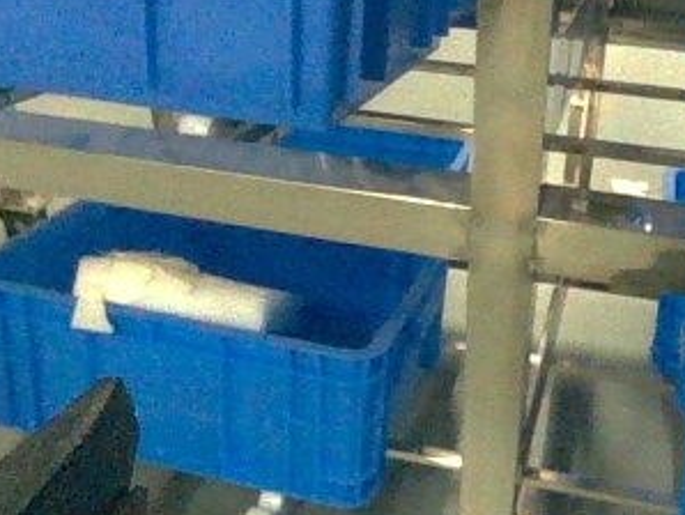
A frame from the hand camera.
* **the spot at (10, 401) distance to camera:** 95.7 cm
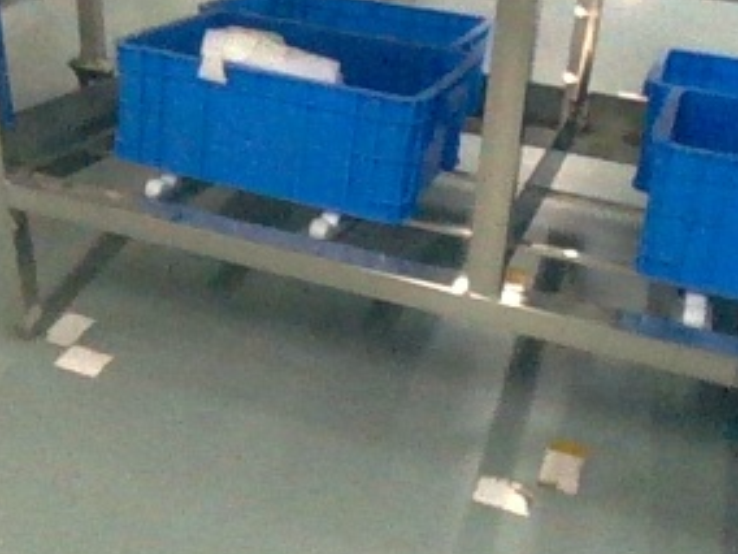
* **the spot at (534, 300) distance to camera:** 119.6 cm
